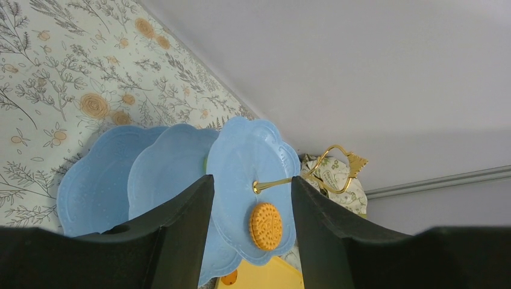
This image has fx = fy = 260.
What is the projected distance from the fingertips to the orange biscuit seen at (265, 226) along the approach direction (centimeters)?
Answer: The forward offset of the orange biscuit seen at (265, 226) from the gripper's fingertips along the gripper's axis is 2.7 cm.
What lateral correction lines the TCP up with the orange biscuit seen at (265, 226) (centimeters)?
Answer: The side offset from the fingertips to the orange biscuit seen at (265, 226) works out to 1.1 cm right.
